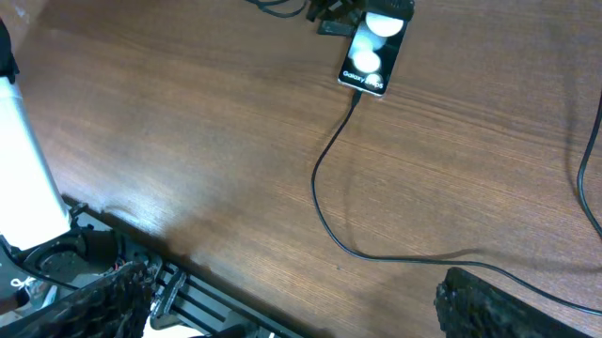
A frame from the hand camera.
For the phone, give the up-or-down offset from the gripper's boresight in the wrist image. Measure in cm.
Answer: up by 4.0cm
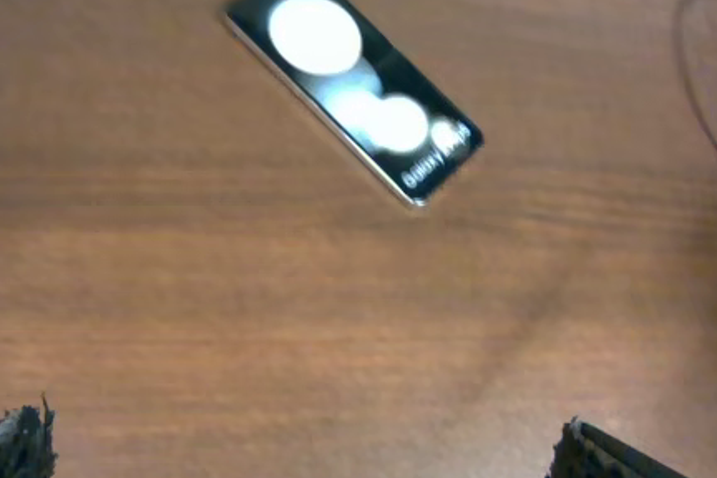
For the phone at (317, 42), give the up-or-down offset from the gripper's boresight in the wrist image. Measure in cm.
Answer: up by 4.6cm
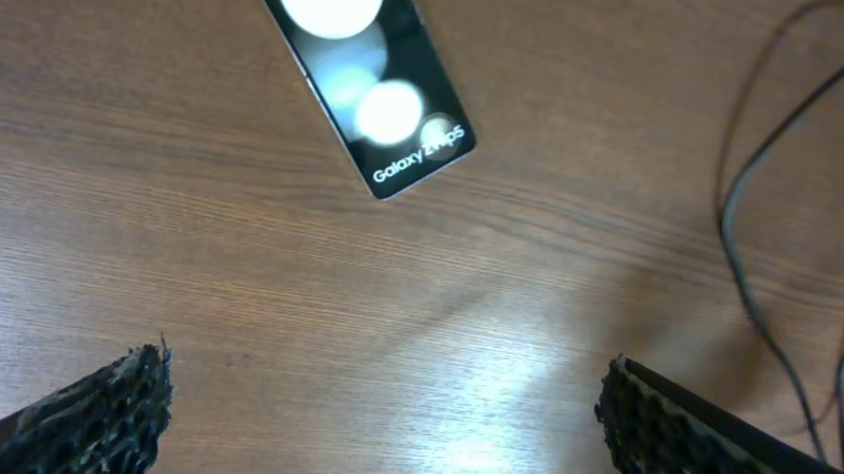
For the phone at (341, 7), give the up-or-down offset from the gripper's boresight in the wrist image. Measure in cm.
Answer: up by 6.3cm
